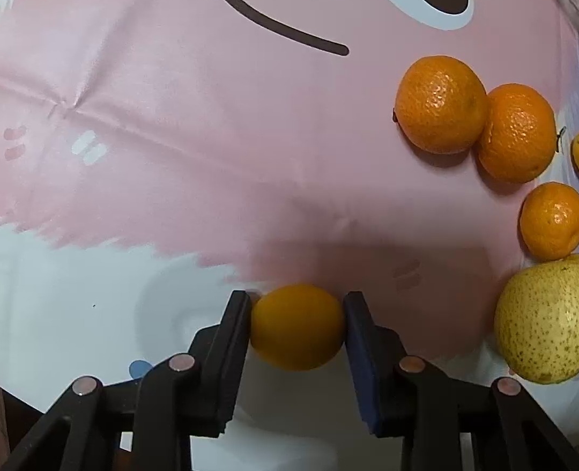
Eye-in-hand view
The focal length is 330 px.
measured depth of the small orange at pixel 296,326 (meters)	0.107
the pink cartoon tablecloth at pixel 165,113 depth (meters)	0.117
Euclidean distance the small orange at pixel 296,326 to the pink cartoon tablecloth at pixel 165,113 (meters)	0.093
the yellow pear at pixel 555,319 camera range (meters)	0.102
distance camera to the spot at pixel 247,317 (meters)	0.113
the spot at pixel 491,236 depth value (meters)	0.148
